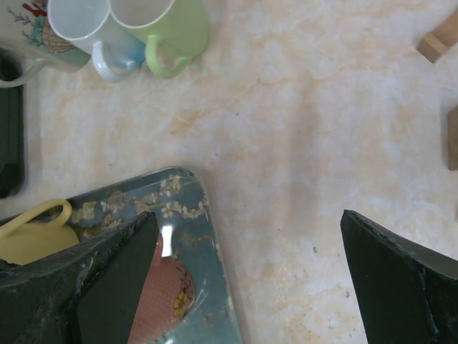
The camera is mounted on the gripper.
To be placed on the tray at [164, 193], does the white mug at [83, 23] have to go down or up in the frame? down
i want the tray at [164, 193] where the pale green mug at [167, 23] is. how far left/right, up/down and forward/back in camera terms? Measure in cm. right: 2.6 cm, then up: 17.2 cm, then back: 8.1 cm
Getting the pale green mug at [167, 23] to the white mug at [83, 23] means moving it which way on screen, right or left? left
Is the yellow mug at [21, 241] located right of the jaws in this frame? no
Up or down in the image: which way must the yellow mug at [21, 241] move to reach the pale green mug at [167, 23]? up
